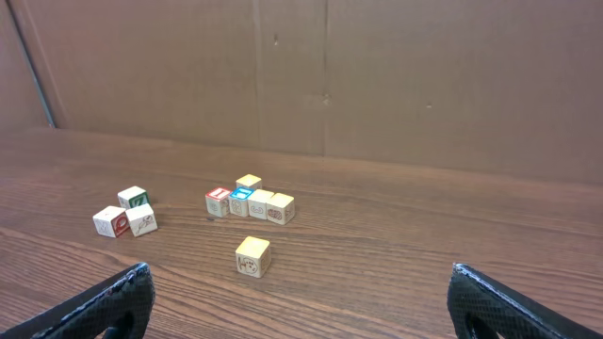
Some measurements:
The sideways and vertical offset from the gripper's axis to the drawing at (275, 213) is 3.5 centimetres left and 16.5 centimetres down.
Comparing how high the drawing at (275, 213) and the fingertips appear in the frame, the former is higher.
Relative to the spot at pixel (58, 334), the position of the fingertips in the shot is higher.
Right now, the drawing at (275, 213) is 33.8 centimetres from the gripper tips.
